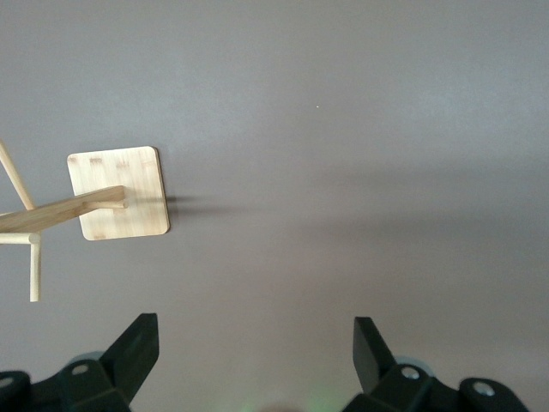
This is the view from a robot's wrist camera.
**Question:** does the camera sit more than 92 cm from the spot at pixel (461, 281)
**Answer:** Nope

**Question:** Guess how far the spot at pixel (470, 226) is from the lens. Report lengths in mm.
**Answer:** It's roughly 614 mm from the lens.

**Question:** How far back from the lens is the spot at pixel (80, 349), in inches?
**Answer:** About 26.6 in from the camera.

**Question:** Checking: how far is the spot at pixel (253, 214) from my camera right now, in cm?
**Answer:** About 61.4 cm from the camera.

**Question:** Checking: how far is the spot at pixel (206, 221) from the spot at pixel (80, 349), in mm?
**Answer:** ~385 mm

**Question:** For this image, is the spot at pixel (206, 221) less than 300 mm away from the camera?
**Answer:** Nope

